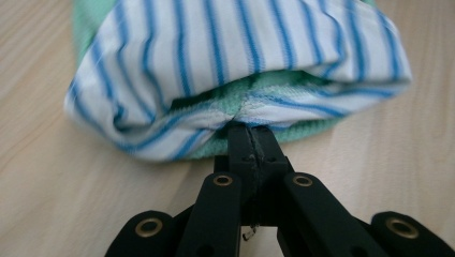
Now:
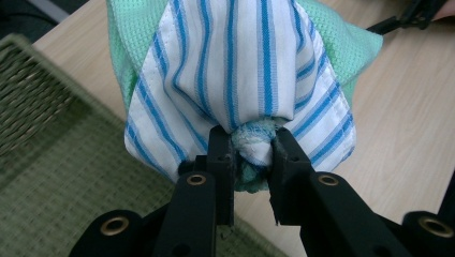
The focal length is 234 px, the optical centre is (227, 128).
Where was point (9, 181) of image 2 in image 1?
out of view
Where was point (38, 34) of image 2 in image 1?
out of view
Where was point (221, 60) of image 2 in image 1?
out of view
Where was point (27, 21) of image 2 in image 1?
out of view
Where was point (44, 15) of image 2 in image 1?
out of view
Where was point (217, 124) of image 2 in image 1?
moved
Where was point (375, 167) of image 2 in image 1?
out of view
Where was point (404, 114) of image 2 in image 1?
[417, 117]
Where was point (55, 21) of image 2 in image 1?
out of view
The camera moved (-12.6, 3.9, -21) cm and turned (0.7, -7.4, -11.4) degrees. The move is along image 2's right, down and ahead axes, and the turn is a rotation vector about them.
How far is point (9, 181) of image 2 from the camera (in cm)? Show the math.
Match in image 1: out of view, so can't triangulate
Estimated depth: about 28.6 cm
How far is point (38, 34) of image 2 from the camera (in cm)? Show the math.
Match in image 1: out of view, so can't triangulate
Estimated depth: about 119.1 cm
